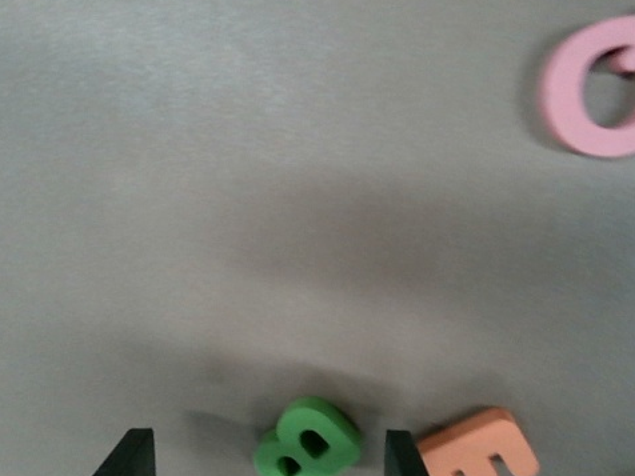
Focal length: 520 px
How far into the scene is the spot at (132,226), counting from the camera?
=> Depth: 15.5 cm.
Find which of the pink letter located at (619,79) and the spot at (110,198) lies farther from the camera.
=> I think the spot at (110,198).
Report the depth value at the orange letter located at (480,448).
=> About 14.7 cm.
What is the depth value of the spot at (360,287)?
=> I'd estimate 15.1 cm.
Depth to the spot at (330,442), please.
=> Looks like 15.1 cm.
